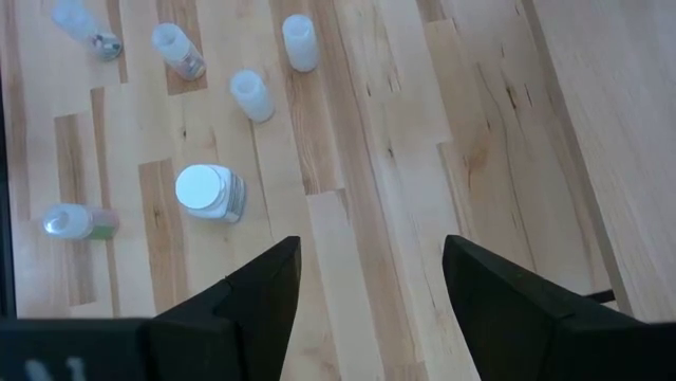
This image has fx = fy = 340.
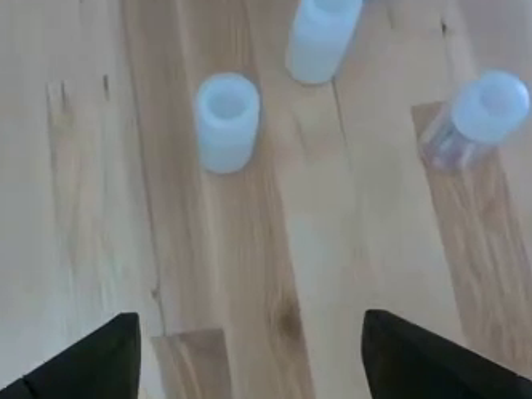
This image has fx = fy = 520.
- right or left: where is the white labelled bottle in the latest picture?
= right
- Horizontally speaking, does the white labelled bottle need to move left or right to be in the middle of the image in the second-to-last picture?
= right
